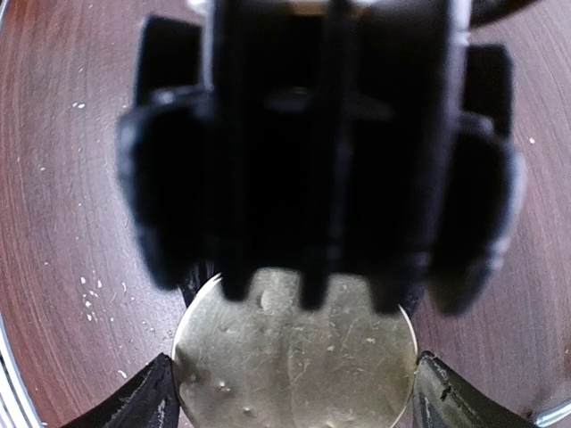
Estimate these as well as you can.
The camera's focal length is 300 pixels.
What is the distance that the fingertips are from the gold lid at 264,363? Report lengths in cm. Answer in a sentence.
From the end effector fingertips to the gold lid at 264,363 it is 1.4cm.
